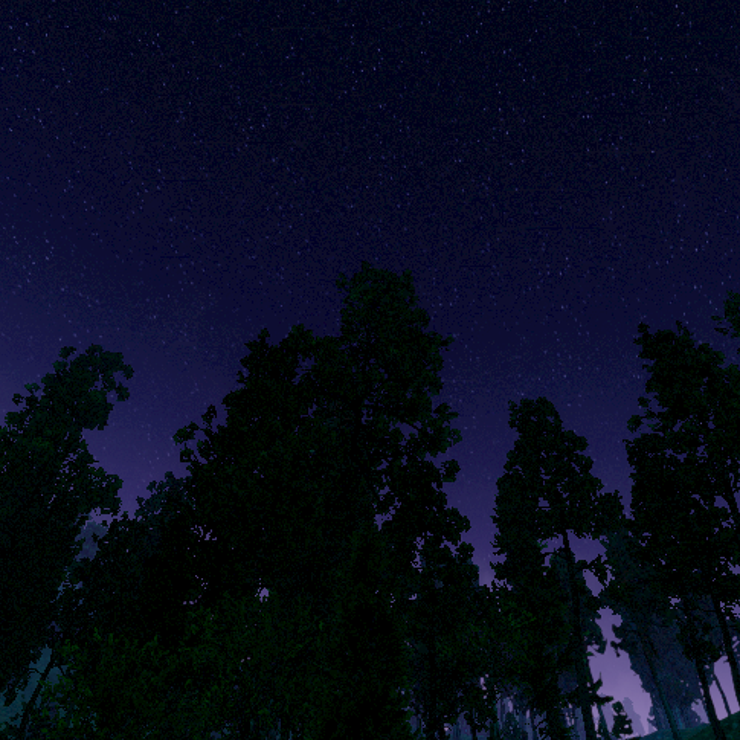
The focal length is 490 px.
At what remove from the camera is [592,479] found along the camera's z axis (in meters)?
46.2

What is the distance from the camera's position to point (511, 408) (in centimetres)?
5453

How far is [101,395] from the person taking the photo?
72477 millimetres

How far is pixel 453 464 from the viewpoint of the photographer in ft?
147

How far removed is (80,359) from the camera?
74372mm

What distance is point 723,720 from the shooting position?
166 ft

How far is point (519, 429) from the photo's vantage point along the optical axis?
167 ft

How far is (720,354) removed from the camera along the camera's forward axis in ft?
140
